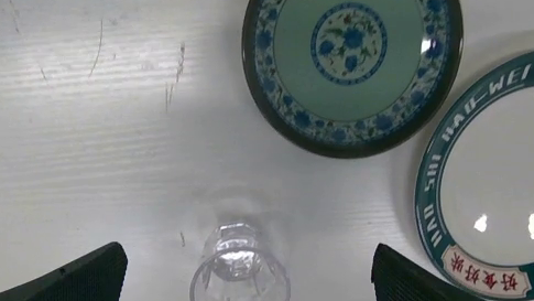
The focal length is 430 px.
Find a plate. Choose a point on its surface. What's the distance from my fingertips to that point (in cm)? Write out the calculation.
Where the fingertips would meet: at (246, 249), depth ≈ 14.9 cm
Plate: at (353, 29), depth ≈ 29.2 cm
Forward = object depth − fingertip depth = 29.2 − 14.9 = 14.3 cm
Right of the fingertips ≈ 6.7 cm
Down from the fingertips ≈ -13.3 cm
Distance = √(forward² + right² + down²) = √(14.3² + 6.7² + (-13.3)²) = 20.6 cm
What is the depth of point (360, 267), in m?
0.353
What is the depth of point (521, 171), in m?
0.337
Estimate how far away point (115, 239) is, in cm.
32.4
